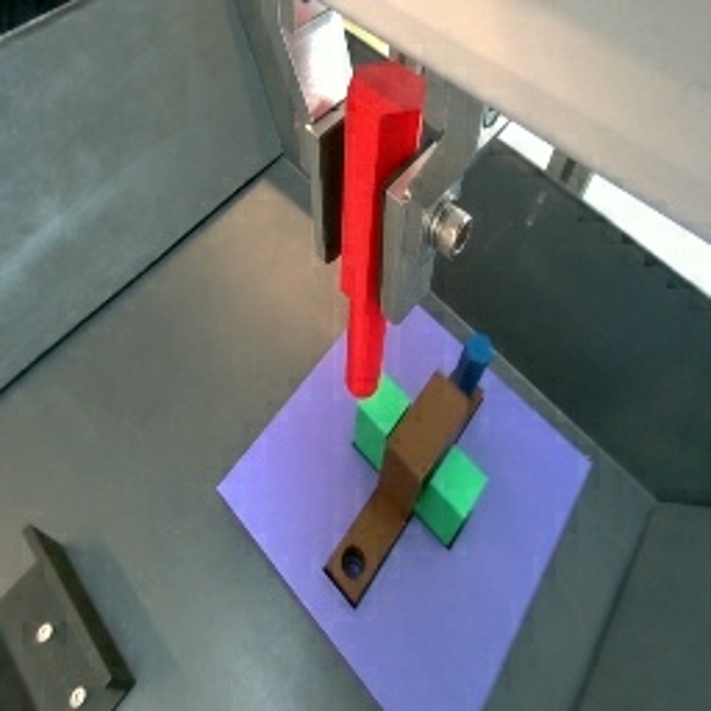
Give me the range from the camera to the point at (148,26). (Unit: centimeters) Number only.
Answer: 49.6
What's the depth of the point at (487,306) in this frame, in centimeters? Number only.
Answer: 47.3
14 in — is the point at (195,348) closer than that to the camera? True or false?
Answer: false
